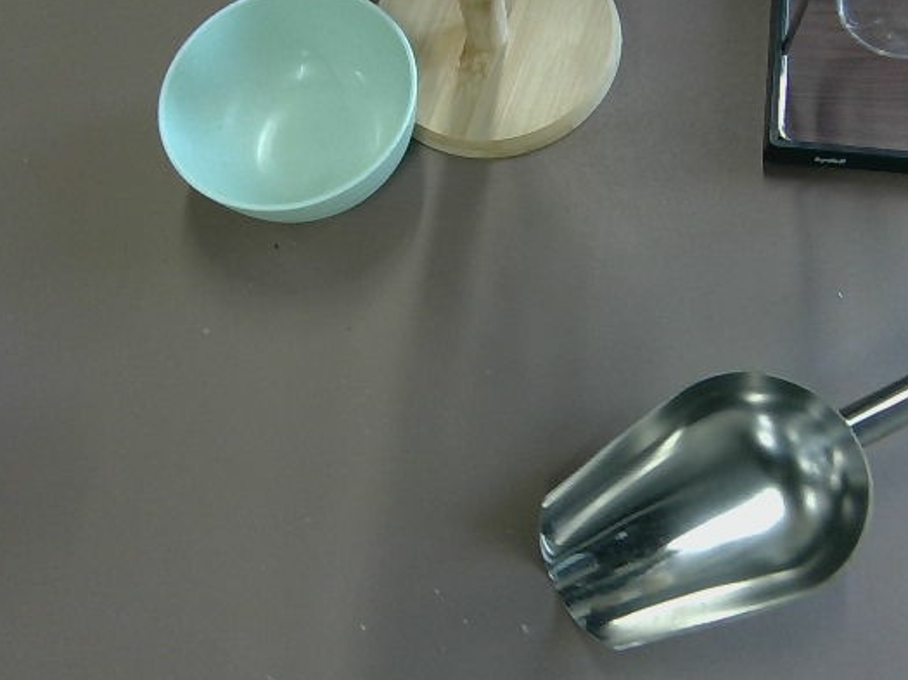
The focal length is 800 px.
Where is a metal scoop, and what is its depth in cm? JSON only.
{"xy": [727, 504], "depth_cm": 35.6}
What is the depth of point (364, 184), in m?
0.396
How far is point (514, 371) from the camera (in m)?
0.408
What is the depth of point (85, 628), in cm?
38.1
